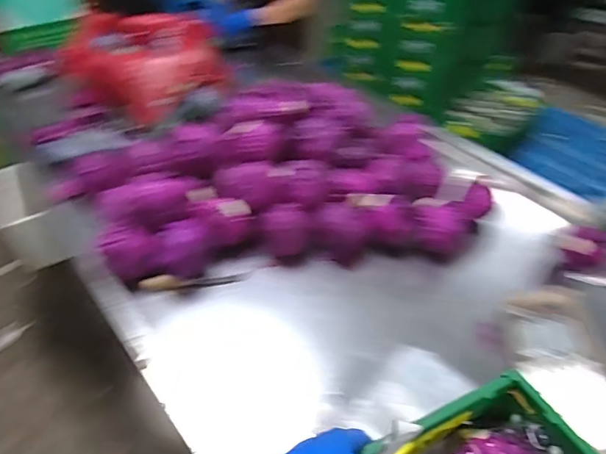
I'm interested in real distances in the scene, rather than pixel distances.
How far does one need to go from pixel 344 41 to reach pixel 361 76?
22.1 cm

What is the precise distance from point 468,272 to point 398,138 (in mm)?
414

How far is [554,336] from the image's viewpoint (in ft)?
2.746

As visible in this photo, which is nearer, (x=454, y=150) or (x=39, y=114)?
(x=454, y=150)

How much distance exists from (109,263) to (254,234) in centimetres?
30.5

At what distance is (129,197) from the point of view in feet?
3.156

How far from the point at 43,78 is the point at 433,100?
196.0 centimetres

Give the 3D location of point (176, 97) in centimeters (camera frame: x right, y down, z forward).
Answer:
(-36.6, -37.4, 125.1)

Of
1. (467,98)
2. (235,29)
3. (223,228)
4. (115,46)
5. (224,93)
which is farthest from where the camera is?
(467,98)

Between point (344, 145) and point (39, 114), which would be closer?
point (344, 145)

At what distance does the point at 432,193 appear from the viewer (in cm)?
116.4

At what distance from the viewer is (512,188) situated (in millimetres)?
1377

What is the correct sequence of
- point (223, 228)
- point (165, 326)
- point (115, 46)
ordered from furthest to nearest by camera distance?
point (115, 46)
point (223, 228)
point (165, 326)

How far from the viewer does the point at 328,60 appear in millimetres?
2639

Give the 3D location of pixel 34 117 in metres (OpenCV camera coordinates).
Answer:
(-1.031, -0.419, 1.656)

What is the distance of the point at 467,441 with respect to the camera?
0.473 meters

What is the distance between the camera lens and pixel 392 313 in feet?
3.067

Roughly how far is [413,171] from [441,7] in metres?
1.391

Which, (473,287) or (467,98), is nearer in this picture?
(473,287)

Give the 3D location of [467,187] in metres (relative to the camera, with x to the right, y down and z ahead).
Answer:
(0.412, -0.098, 1.105)

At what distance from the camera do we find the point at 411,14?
2168 mm

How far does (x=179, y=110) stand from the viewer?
4.110ft

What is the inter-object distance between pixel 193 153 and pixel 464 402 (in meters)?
0.775
